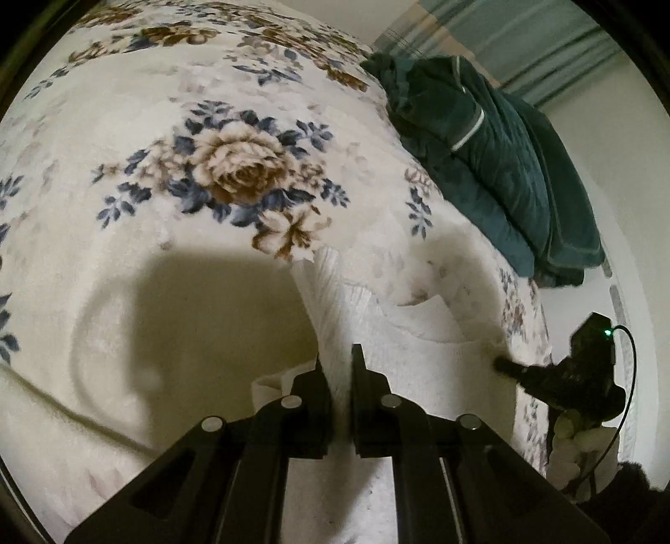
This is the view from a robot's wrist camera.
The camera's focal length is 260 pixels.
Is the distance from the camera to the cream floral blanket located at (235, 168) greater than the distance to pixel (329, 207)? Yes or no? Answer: No
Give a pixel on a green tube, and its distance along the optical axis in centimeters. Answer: Can't see any green tube
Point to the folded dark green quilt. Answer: (494, 168)
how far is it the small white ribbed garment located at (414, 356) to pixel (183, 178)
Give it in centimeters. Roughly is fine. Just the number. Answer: 25
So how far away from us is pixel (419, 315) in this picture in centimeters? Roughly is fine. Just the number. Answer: 25
